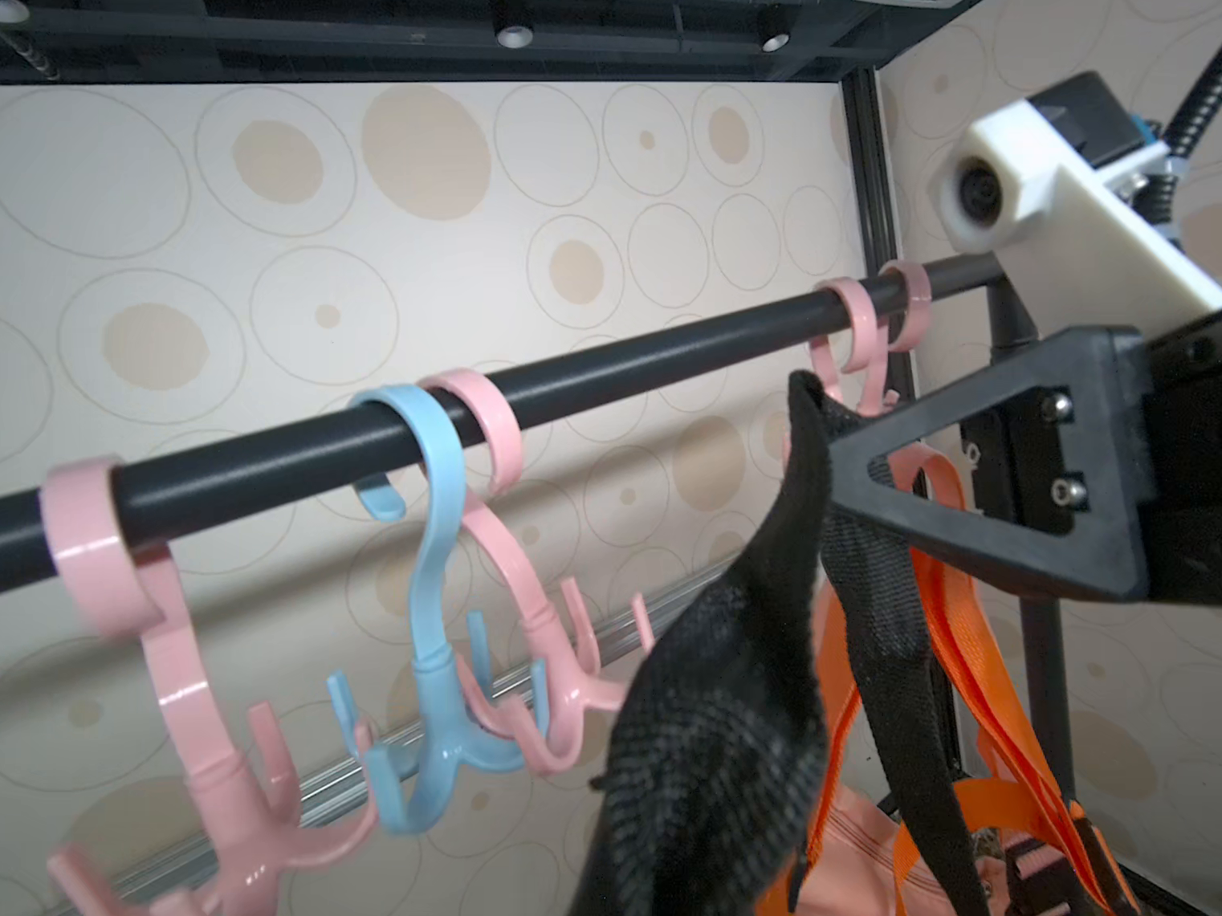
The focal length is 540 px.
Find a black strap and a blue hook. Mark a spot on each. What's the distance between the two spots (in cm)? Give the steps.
Black strap: at (869, 567), depth ≈ 14.8 cm
Blue hook: at (457, 742), depth ≈ 16.1 cm
Difference in the image plane ≈ 12.9 cm
Depth difference = 16.1 - 14.8 = 1.3 cm
Distance = sqrt(difference in the image plane^2 + depth difference^2) = sqrt(12.9^2 + 1.3^2) = 13.0 cm
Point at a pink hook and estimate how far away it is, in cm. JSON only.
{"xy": [125, 592], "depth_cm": 12.2}
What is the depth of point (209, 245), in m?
0.398
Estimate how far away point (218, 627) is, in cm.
41.5
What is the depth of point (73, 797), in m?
0.381
